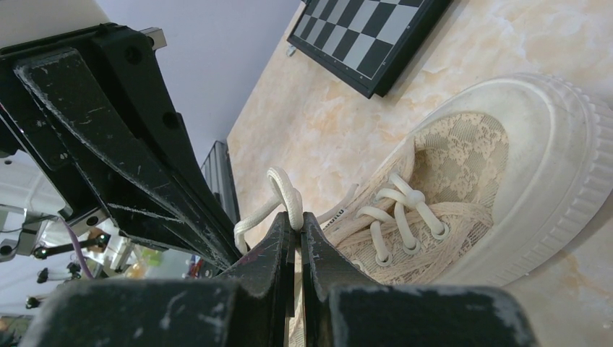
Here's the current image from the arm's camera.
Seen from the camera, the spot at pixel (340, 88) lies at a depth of 378mm.
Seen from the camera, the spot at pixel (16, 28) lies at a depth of 126mm.
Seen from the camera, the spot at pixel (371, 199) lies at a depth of 188mm.
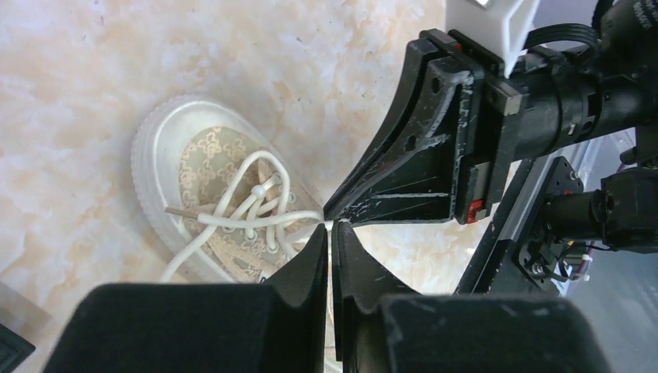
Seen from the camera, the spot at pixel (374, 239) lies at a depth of 329mm.
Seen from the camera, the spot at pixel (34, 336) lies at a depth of 200mm.
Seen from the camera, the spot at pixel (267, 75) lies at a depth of 298mm.
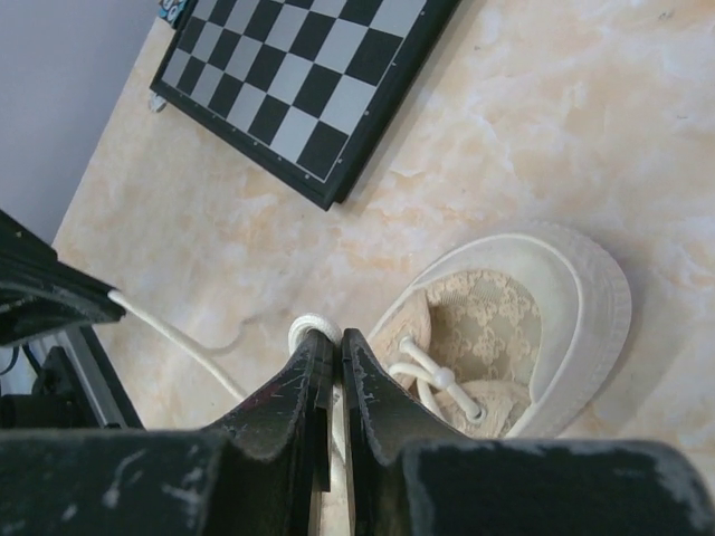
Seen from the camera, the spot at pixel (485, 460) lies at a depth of 32mm.
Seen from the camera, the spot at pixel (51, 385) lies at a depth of 523mm.
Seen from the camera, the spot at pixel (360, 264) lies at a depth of 325mm.
